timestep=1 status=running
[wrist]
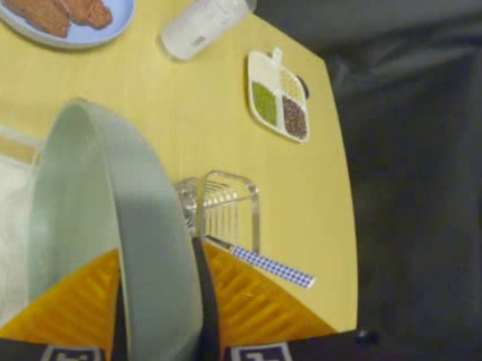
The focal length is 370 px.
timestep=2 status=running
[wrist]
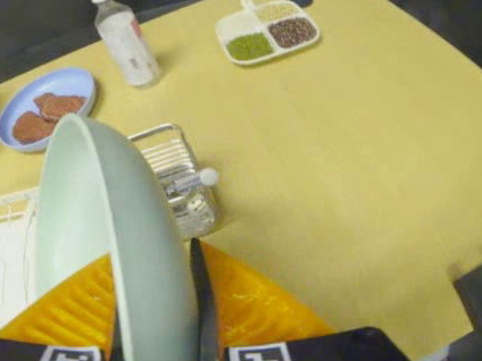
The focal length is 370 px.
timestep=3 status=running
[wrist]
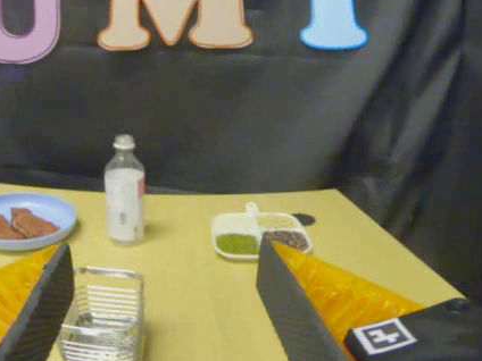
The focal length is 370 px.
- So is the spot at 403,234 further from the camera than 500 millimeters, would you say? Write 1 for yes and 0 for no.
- 1
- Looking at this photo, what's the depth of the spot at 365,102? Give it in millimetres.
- Around 831 millimeters.
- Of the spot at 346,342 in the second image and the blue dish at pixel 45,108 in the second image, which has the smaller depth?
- The spot at 346,342 in the second image.
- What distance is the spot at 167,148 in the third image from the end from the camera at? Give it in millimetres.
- About 445 millimeters from the camera.
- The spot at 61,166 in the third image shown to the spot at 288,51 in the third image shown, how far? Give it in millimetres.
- That's roughly 649 millimeters.
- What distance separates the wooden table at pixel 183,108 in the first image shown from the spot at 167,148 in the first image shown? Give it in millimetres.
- Straight line: 73 millimeters.
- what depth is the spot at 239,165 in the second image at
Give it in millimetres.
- The camera is 445 millimeters from the spot at 239,165 in the second image.
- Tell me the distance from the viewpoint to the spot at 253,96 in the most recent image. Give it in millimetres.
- The spot at 253,96 in the most recent image sits about 830 millimeters away.
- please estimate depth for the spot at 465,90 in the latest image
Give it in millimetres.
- About 826 millimeters from the camera.
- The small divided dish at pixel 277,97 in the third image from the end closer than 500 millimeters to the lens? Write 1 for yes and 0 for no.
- 0
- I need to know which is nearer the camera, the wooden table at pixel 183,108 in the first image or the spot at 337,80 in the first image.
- It looks like the wooden table at pixel 183,108 in the first image is nearer.
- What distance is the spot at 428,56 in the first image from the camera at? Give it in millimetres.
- About 880 millimeters.
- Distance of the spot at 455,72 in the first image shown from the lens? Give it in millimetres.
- Somewhere near 931 millimeters.
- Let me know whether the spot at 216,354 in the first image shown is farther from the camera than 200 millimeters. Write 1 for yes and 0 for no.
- 0
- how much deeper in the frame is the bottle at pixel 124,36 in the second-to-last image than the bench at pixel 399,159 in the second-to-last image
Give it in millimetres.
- It's 72 millimeters deeper.
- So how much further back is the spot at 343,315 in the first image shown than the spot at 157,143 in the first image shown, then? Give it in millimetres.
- By about 199 millimeters.
